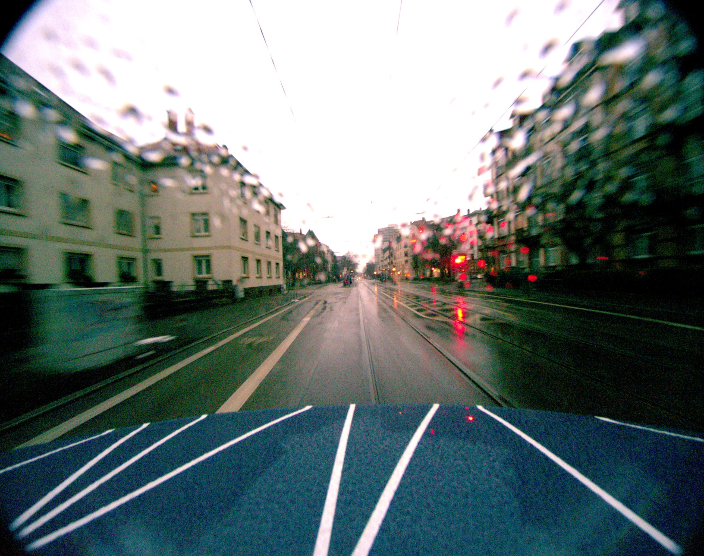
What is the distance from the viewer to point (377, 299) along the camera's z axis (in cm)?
1638

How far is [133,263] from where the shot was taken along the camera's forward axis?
16.5 meters

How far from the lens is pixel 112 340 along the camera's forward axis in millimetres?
5002

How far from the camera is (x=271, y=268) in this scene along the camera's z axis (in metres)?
25.4

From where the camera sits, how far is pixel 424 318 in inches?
353

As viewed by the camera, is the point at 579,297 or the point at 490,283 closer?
the point at 579,297

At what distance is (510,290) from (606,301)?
6.95 metres

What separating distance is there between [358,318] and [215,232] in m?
13.2

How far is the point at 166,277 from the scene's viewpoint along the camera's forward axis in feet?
57.3

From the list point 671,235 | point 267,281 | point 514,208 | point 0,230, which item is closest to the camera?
point 0,230

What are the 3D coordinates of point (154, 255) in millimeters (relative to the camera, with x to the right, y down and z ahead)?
(-14058, -1758, 17453)

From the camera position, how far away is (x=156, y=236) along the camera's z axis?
17871mm

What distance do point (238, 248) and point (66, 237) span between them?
8345mm

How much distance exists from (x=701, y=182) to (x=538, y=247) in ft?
38.1

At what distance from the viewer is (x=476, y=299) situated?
13675mm

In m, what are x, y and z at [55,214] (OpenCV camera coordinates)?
(-14.67, -3.25, 12.15)

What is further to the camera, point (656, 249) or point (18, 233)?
point (656, 249)

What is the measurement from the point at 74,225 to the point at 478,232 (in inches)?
3012

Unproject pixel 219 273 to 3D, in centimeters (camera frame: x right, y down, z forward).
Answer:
(-940, -49, 1737)

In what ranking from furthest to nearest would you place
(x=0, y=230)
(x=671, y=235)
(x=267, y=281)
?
(x=267, y=281)
(x=671, y=235)
(x=0, y=230)

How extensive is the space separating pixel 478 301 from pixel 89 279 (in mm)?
20926

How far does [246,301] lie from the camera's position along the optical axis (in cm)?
1929

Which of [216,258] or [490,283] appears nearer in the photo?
[216,258]
